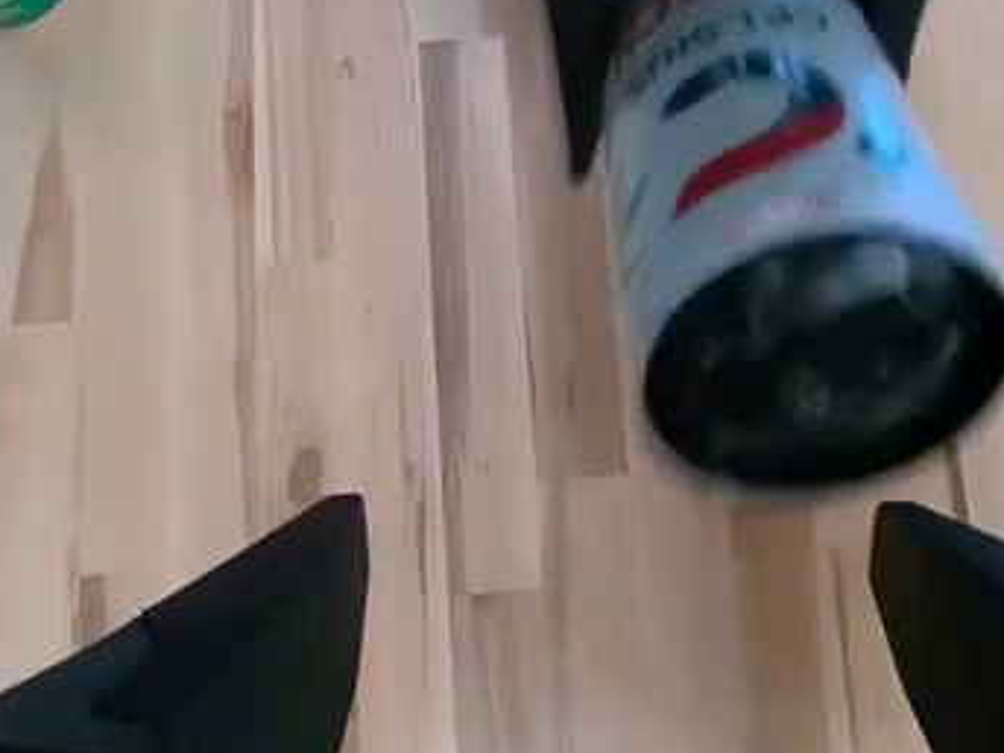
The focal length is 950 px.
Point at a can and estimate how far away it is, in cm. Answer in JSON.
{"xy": [812, 282], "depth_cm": 12.4}
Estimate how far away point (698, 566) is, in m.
0.439
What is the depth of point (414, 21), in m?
0.497
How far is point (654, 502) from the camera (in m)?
0.445
